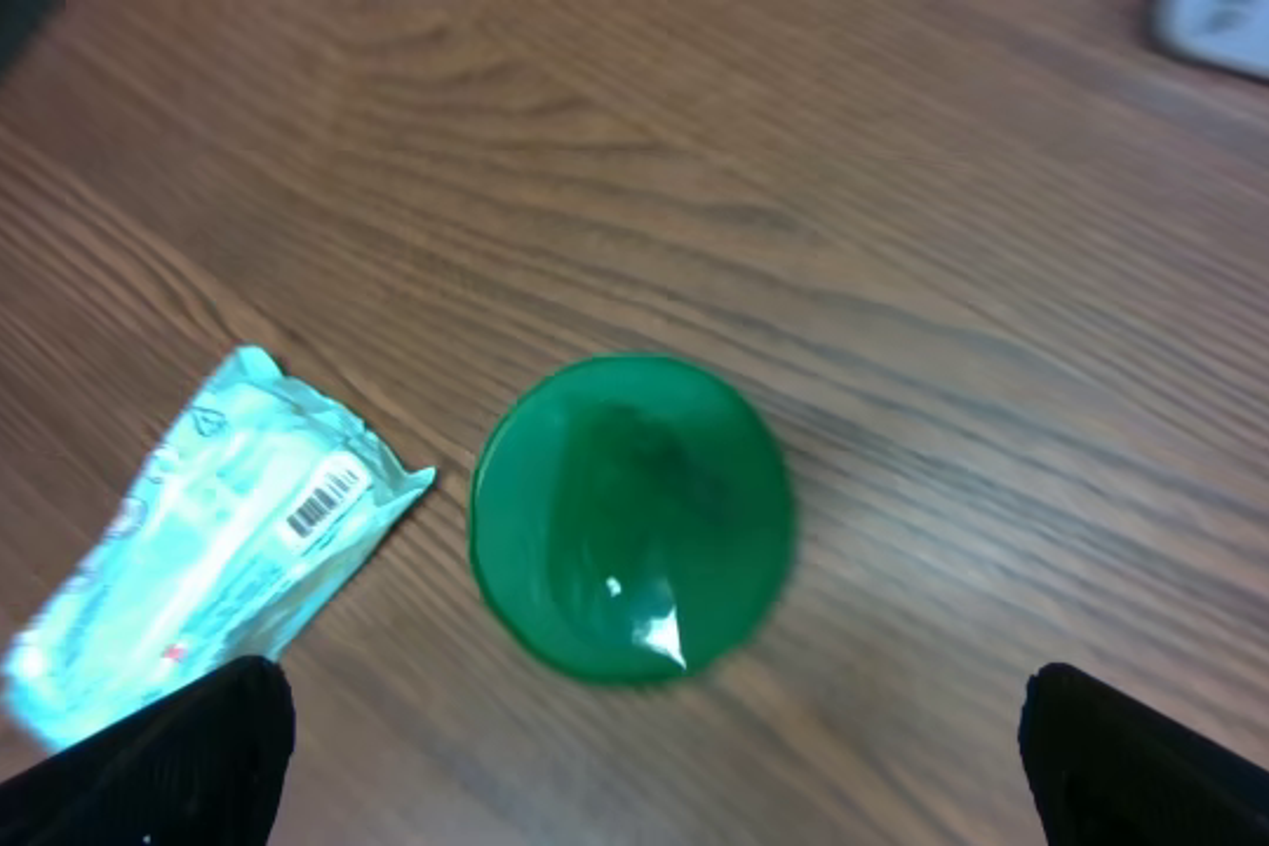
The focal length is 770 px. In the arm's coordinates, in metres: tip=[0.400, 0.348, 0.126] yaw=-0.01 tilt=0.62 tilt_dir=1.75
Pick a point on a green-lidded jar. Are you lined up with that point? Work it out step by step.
Green-lidded jar: pixel (633, 520)
Going straight down, the gripper lands at: (693, 653)
Offset right in the image ≈ -0.012 m
Offset up in the image ≈ 0.024 m
Image right, in the arm's axes = (cos(yaw), sin(yaw)) = (cos(-0.01), sin(-0.01)) = (1.000, -0.010)
Image up, in the arm's axes = (-sin(yaw), cos(yaw)) = (0.010, 1.000)
Move = offset right · image right + offset up · image up = -0.012 · (1.000, -0.010) + 0.024 · (0.010, 1.000) = (-0.012, 0.024) m
Target = tip + move = (0.400, 0.348) + (-0.012, 0.024) = (0.388, 0.372) m
Distance to move = √((-0.012)² + 0.024²) = 0.027 m
Lined up (within 0.02 m)? 0.027 ≥ 0.02, so no
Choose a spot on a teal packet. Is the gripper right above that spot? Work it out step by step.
Teal packet: pixel (269, 497)
Going straight down, the gripper lands at: (693, 653)
Offset right in the image ≈ -0.134 m
Offset up in the image ≈ 0.034 m
Image right, in the arm's axes = (cos(yaw), sin(yaw)) = (cos(-0.01), sin(-0.01)) = (1.000, -0.010)
Image up, in the arm's axes = (-sin(yaw), cos(yaw)) = (0.010, 1.000)
Move = offset right · image right + offset up · image up = -0.134 · (1.000, -0.010) + 0.034 · (0.010, 1.000) = (-0.134, 0.035) m
Target = tip + move = (0.400, 0.348) + (-0.134, 0.035) = (0.266, 0.383) m
Distance to move = √((-0.134)² + 0.035²) = 0.138 m
Lined up (within 0.02 m)? 0.138 ≥ 0.02, so no
